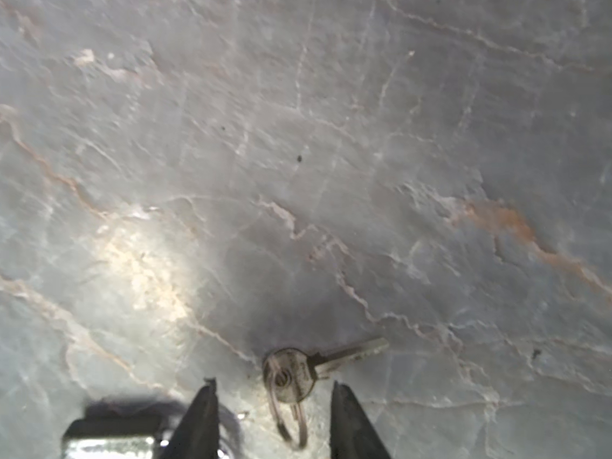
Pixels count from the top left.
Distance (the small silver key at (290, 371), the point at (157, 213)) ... 0.062 m
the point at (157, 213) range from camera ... 0.106 m
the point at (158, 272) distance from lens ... 0.109 m
